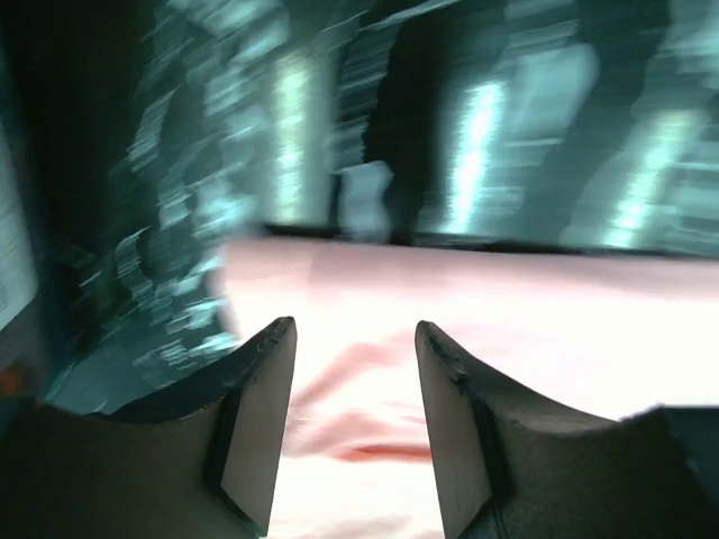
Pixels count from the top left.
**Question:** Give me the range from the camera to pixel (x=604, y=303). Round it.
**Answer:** roughly 18 centimetres

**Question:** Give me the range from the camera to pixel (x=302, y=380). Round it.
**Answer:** roughly 22 centimetres

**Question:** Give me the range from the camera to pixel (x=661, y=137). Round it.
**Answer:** roughly 15 centimetres

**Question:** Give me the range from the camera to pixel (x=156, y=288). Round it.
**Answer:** roughly 20 centimetres

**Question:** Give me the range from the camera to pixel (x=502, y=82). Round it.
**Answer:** roughly 14 centimetres

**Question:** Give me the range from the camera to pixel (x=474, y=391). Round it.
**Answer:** roughly 9 centimetres

